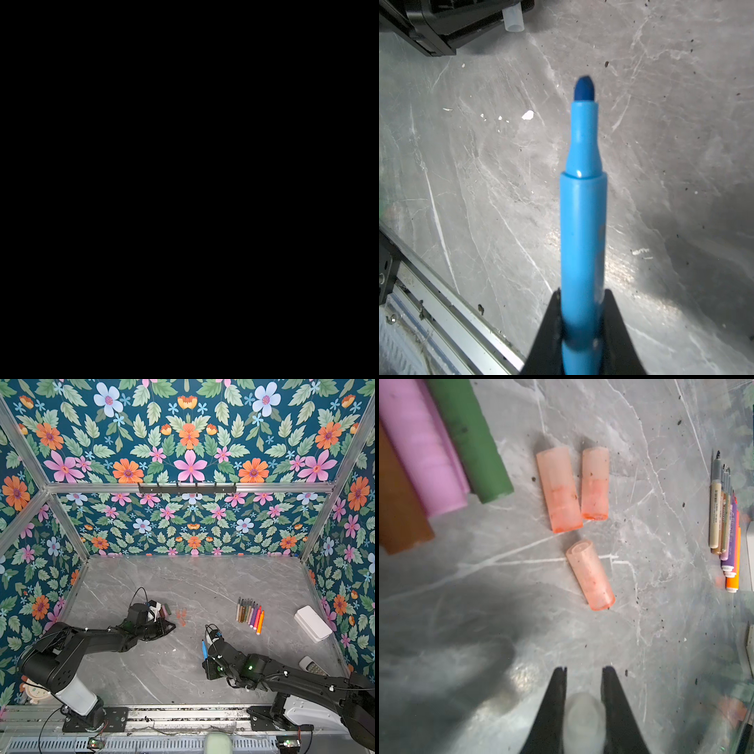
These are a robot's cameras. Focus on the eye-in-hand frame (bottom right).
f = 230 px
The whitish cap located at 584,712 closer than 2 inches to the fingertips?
Yep
